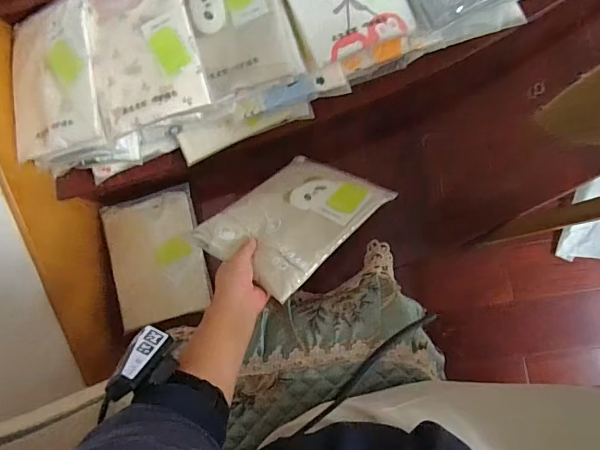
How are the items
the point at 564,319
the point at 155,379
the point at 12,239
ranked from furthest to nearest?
the point at 564,319, the point at 12,239, the point at 155,379

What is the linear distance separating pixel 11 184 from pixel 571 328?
1188mm

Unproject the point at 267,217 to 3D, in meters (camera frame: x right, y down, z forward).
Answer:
(-0.048, -0.012, 0.636)

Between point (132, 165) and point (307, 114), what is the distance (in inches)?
13.31

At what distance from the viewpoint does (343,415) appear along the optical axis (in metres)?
0.460

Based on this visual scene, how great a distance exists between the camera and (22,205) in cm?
73.3

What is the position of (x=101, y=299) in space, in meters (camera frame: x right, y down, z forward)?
(-0.424, 0.159, 0.904)

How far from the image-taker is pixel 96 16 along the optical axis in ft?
2.200

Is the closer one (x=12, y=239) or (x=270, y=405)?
(x=270, y=405)

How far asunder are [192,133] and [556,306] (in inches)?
35.51

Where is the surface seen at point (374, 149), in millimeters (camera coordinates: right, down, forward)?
(165, -170, 966)

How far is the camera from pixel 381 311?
572 mm

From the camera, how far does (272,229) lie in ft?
2.026

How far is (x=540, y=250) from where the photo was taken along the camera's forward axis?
1015mm

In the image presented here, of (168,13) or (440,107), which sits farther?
(440,107)

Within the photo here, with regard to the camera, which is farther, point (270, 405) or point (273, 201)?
point (273, 201)

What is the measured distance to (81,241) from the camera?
86.3cm

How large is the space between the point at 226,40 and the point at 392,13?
26.7 cm

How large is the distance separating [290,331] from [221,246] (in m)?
0.154

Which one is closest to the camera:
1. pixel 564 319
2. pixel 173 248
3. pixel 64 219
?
pixel 64 219

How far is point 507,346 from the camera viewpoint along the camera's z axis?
1.024 m

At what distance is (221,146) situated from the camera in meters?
0.760

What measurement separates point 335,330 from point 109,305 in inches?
23.10
